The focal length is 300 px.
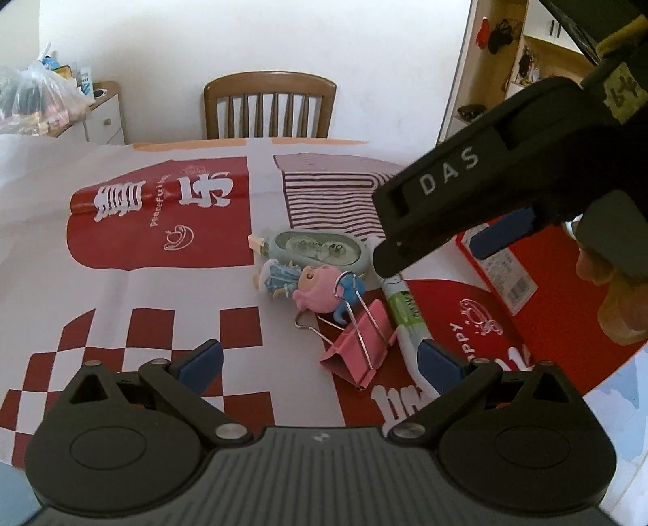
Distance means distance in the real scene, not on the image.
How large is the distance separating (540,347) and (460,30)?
126.0 cm

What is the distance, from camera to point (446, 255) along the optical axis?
10.91 inches

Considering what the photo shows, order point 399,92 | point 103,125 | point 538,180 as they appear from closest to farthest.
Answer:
1. point 538,180
2. point 103,125
3. point 399,92

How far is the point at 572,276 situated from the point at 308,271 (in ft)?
0.633

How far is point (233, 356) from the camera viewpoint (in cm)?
18.0

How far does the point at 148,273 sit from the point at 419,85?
119.9cm

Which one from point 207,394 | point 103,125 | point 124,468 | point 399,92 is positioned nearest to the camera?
point 124,468

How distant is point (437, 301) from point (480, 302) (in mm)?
46

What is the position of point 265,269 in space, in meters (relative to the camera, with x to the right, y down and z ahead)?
(-0.038, 0.000, 0.205)

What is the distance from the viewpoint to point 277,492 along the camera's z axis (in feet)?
0.139

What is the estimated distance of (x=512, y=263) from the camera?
22.3 cm

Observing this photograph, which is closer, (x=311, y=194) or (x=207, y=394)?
(x=207, y=394)

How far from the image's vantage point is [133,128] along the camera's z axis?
851mm

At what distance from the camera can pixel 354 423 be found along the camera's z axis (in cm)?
15.8

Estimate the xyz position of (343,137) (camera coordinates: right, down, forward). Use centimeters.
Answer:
(8.8, -51.8, 110.7)

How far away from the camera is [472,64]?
2135 mm

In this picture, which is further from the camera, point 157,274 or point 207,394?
point 157,274

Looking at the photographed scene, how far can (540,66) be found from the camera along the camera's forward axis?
1570 millimetres

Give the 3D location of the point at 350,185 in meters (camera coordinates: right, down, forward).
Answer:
(0.033, -0.095, 0.331)

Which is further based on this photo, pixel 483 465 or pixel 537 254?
pixel 537 254

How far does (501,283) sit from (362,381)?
16.1 centimetres

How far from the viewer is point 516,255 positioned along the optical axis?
216 mm

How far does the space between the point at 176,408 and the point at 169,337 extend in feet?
0.428
